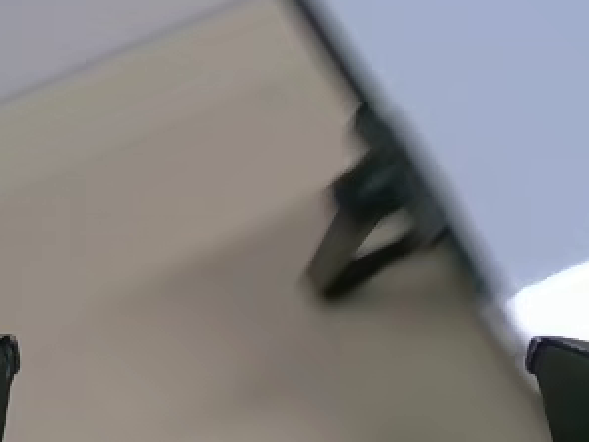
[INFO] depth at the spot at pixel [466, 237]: 174 millimetres.
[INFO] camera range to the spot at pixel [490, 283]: 170 millimetres.
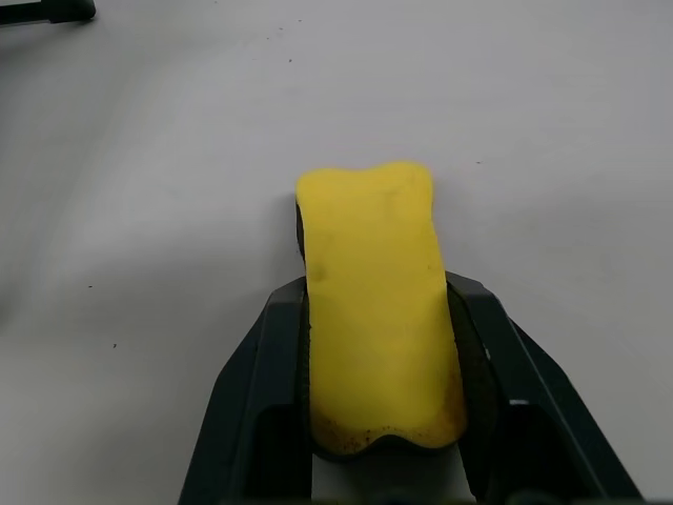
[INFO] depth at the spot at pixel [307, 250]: 95 millimetres.
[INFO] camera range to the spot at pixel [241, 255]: 114 millimetres.
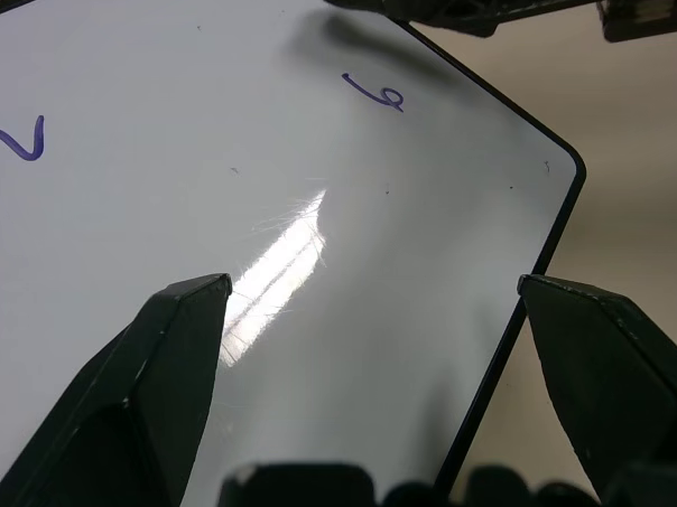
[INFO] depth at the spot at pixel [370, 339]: 130 millimetres.
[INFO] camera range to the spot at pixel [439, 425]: 124 millimetres.
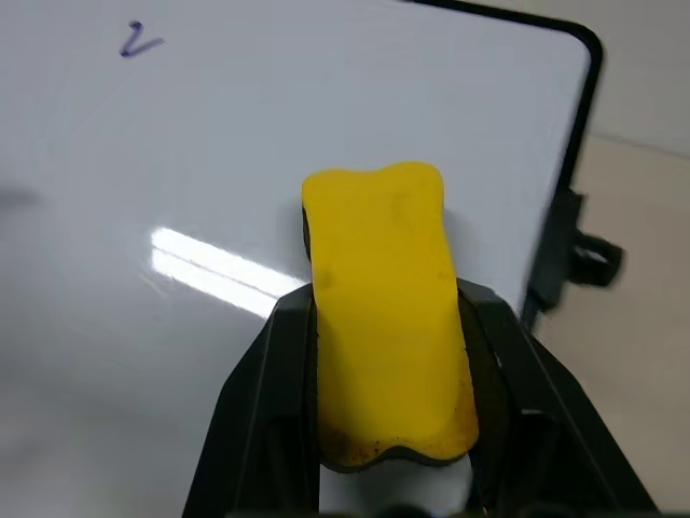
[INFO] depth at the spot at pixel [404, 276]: 93 millimetres.
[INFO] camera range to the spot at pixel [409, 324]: 88 millimetres.
